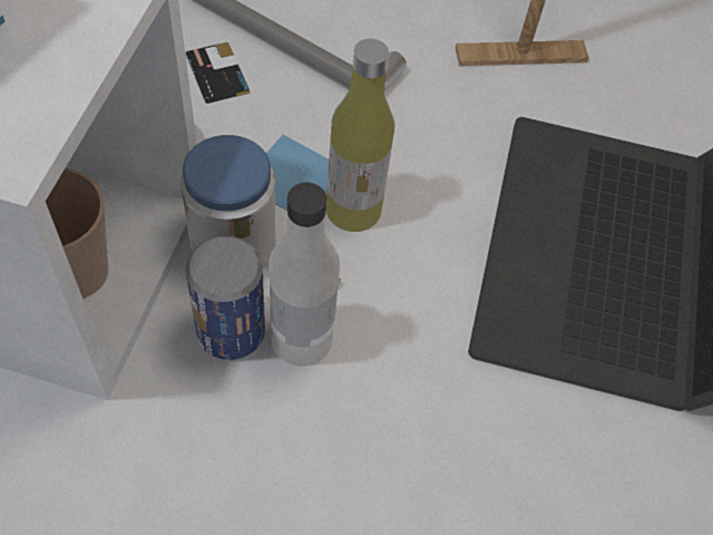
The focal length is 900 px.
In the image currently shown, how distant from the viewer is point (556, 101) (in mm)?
1058

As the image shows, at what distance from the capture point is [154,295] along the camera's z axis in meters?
0.875

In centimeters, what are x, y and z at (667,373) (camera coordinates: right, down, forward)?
(30.1, 10.3, 86.4)

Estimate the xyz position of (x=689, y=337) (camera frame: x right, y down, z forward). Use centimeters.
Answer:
(33.0, 6.9, 88.8)

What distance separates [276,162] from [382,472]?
0.363 metres

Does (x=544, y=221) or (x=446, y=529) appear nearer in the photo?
(x=446, y=529)

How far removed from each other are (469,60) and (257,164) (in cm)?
37.4

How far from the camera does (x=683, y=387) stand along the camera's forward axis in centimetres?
85.9

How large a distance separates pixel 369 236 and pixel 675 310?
32.0cm

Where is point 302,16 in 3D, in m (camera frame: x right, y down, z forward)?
(-0.067, -0.310, 1.105)

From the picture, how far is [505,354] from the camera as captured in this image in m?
0.864

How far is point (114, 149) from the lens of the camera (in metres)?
0.891

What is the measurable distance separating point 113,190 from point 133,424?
0.835ft

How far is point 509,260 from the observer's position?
36.30 inches

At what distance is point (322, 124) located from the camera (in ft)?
3.333

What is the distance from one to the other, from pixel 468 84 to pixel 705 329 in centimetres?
39.6

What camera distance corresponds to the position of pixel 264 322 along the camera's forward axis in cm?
84.9

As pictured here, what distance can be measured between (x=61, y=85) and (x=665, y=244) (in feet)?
2.070

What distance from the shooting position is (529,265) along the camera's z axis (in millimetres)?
920
